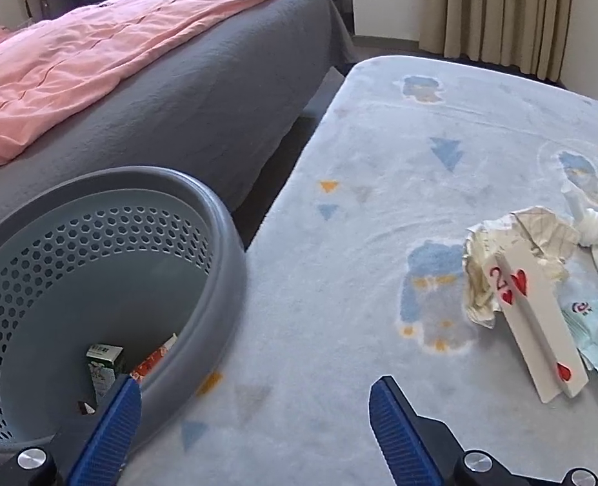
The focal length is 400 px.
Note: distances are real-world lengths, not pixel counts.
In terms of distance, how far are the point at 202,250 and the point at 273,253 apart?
9.3 cm

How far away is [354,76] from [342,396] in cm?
40.6

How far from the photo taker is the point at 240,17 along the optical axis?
69.1 centimetres

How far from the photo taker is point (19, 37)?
102.6cm

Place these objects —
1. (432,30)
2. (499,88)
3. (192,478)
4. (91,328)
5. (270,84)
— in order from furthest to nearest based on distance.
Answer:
1. (432,30)
2. (270,84)
3. (499,88)
4. (91,328)
5. (192,478)

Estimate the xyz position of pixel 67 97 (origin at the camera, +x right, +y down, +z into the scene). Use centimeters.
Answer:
(-27.7, -18.6, 40.4)

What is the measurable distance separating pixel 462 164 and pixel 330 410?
0.241 metres

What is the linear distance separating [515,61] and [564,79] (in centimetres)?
25.3

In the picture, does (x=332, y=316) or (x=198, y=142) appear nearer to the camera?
(x=332, y=316)

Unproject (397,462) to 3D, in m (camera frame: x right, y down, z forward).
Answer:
(0.027, 0.055, 0.088)

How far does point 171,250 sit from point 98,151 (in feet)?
0.520

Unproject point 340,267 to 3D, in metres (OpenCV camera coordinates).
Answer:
(0.026, 0.015, 0.245)

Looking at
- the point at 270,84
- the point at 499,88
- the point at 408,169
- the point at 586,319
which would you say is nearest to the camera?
the point at 586,319

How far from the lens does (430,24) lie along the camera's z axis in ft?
5.230

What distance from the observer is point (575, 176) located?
1.013 feet

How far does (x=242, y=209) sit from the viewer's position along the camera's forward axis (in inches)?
32.78

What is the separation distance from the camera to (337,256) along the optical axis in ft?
0.827

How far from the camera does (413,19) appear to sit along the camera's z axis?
1.703m

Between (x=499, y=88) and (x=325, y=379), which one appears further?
(x=499, y=88)

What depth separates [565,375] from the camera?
0.526ft

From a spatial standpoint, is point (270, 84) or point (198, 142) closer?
point (198, 142)

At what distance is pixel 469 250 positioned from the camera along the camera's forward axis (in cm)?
20.6

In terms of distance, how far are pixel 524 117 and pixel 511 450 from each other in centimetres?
37.3
